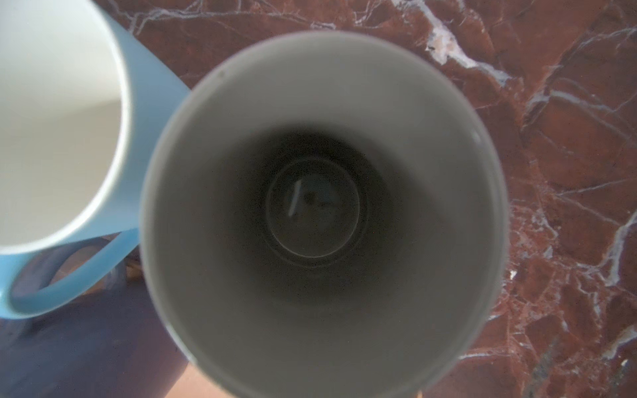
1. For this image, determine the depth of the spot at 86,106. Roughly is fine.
Somewhere near 0.11 m.
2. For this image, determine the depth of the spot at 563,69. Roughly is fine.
Somewhere near 0.16 m.
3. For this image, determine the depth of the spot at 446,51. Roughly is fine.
Somewhere near 0.16 m.
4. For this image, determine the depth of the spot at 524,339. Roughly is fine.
Somewhere near 0.17 m.
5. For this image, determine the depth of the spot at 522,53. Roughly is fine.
Somewhere near 0.16 m.
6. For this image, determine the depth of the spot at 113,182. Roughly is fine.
Somewhere near 0.07 m.
